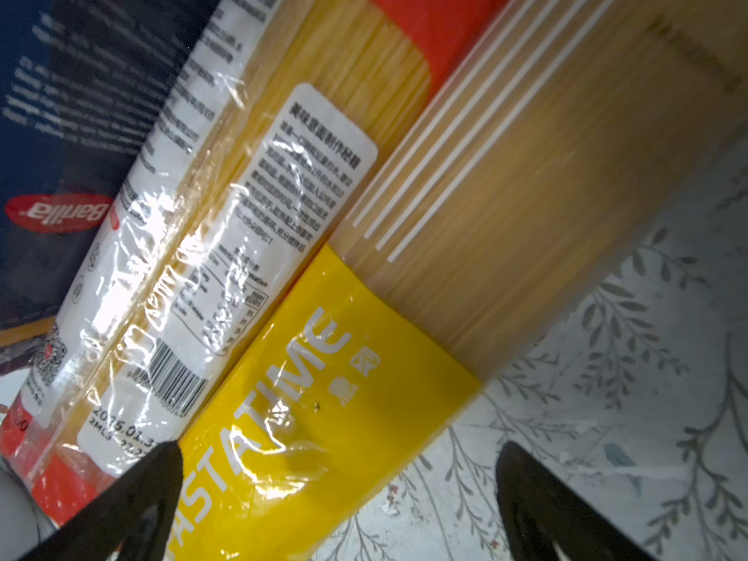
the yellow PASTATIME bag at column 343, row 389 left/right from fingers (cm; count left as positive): -0.3
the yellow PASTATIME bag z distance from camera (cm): 11.5
